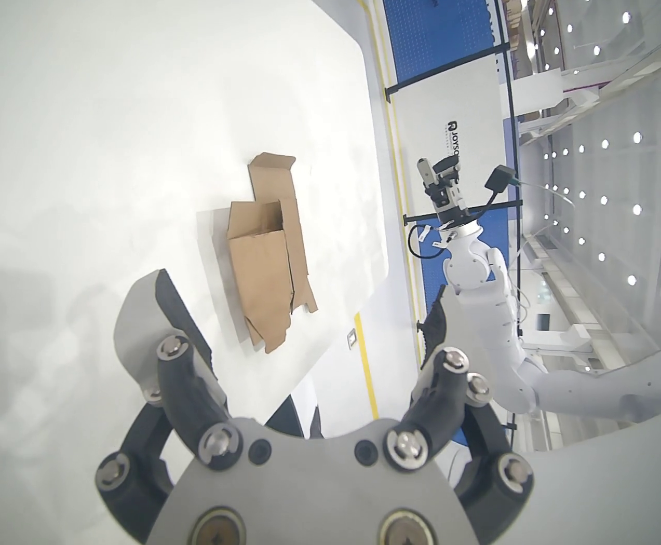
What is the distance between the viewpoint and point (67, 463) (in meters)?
0.142

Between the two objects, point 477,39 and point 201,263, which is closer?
point 201,263

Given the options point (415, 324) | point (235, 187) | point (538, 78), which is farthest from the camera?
point (538, 78)

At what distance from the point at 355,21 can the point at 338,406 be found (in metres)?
3.132

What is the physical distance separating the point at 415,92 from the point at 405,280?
2029 mm

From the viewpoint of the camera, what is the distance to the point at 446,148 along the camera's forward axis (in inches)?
102.56

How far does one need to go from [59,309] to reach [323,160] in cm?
40.3

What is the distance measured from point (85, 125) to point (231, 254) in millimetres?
142

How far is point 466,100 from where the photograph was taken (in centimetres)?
238.3

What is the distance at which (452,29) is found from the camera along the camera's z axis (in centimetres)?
221.3

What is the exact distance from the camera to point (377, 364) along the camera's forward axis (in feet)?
7.329

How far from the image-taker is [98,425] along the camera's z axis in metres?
0.161

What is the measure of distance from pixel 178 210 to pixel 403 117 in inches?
123.73

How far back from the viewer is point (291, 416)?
685mm

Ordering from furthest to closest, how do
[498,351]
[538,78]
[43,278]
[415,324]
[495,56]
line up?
[538,78] > [415,324] > [495,56] > [498,351] > [43,278]

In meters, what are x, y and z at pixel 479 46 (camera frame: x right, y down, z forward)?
(1.351, -2.047, 2.177)

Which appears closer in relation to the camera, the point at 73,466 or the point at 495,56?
the point at 73,466

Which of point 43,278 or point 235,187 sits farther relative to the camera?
point 235,187

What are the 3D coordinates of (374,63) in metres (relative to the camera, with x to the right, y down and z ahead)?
(0.440, -2.067, 2.419)

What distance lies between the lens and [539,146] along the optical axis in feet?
16.736

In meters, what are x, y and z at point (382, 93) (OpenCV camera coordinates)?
(0.555, -1.892, 2.610)

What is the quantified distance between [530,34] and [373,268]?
6152 millimetres

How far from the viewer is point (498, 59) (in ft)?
7.061
